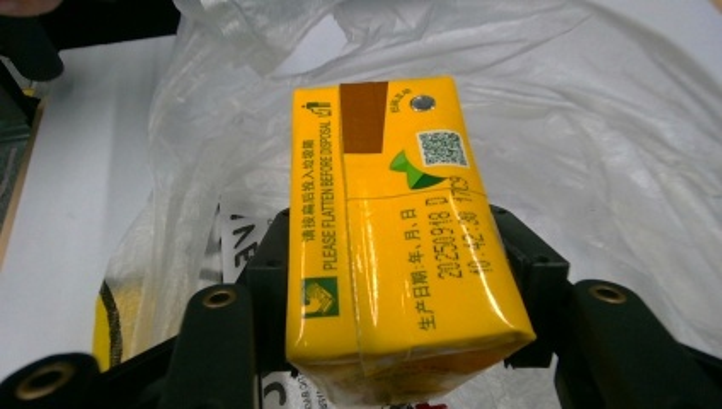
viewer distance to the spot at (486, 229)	0.072m
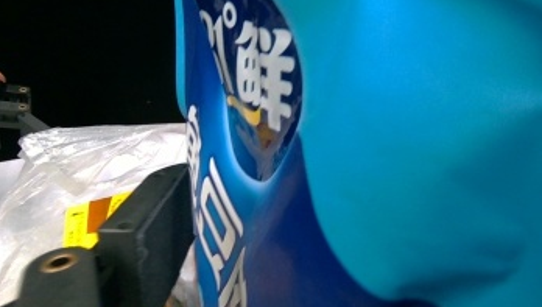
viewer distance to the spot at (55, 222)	0.257m
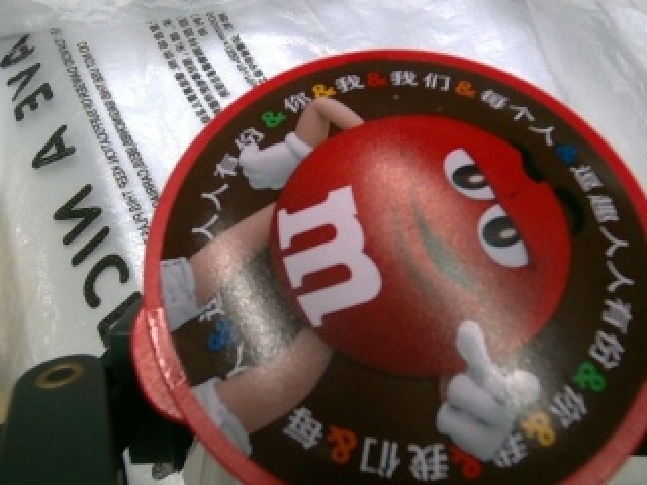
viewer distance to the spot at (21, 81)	0.156m
